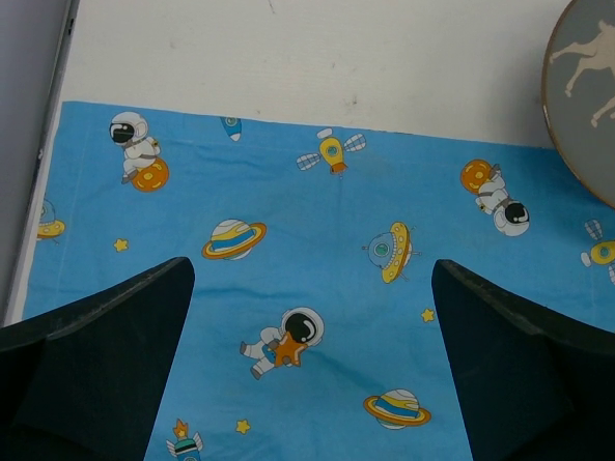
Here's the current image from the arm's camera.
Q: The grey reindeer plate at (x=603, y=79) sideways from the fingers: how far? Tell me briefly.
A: 22.2 centimeters right, roughly.
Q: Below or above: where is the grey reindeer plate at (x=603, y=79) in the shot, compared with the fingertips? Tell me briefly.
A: In the shot, the grey reindeer plate at (x=603, y=79) is above the fingertips.
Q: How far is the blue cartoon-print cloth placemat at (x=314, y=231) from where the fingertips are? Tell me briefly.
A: approx 22.9 centimeters
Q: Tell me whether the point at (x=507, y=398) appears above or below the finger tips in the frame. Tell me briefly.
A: In the frame, the point at (x=507, y=398) is below the finger tips.
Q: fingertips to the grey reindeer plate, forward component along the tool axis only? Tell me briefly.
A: 20.7 centimeters along the approach axis.
